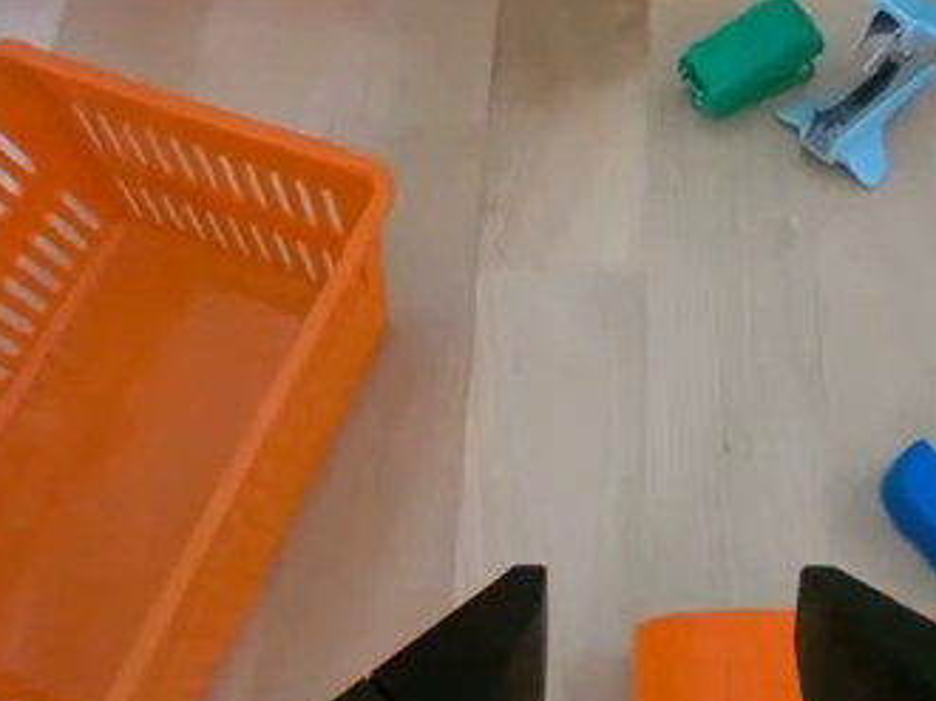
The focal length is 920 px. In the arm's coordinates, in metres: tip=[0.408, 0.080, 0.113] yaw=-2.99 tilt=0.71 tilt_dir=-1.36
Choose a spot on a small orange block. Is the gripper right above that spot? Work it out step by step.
Small orange block: at (719, 693)
Where the gripper would land: (657, 673)
Error right in the picture: about 0.011 m
Error up in the picture: about -0.005 m
Picture right, in the arm's axes = (cos(yaw), sin(yaw)) = (cos(-2.99), sin(-2.99)) = (-0.989, -0.151)
Picture up, in the arm's axes = (-sin(yaw), cos(yaw)) = (0.151, -0.989)
Move = error right * picture right + error up * picture up = 0.011 * (-0.989, -0.151) + (-0.005) * (0.151, -0.989) = (-0.012, 0.003) m
Goal = tip + move = (0.408, 0.080) + (-0.012, 0.003) = (0.396, 0.083) m
Length of the move = sqrt((-0.012)^2 + 0.003^2) = 0.012 m
Lined up (within 0.02 m)? 0.012 < 0.02, so yes
